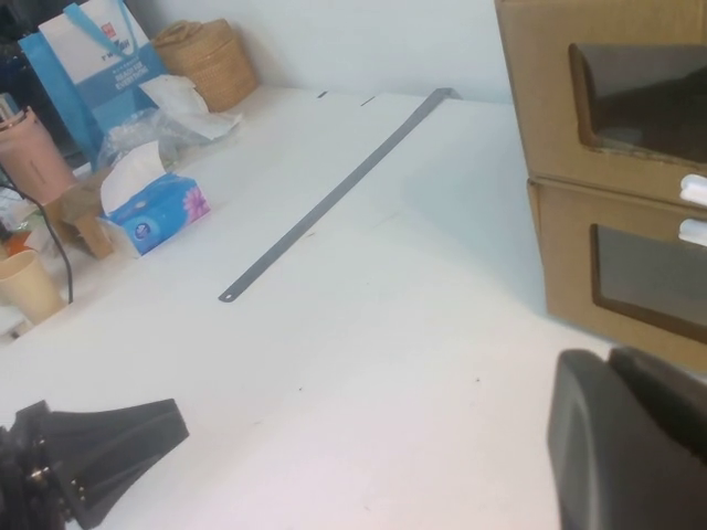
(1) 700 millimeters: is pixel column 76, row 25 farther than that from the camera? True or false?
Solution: true
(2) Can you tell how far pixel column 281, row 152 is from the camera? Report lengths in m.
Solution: roughly 1.149 meters
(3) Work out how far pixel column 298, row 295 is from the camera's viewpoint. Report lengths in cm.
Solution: roughly 77.1 centimeters
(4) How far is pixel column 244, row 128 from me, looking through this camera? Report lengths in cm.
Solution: roughly 131.6 centimeters
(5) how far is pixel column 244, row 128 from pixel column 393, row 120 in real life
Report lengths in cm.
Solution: roughly 35.5 centimeters
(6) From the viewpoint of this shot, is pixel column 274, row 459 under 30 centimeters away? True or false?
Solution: false
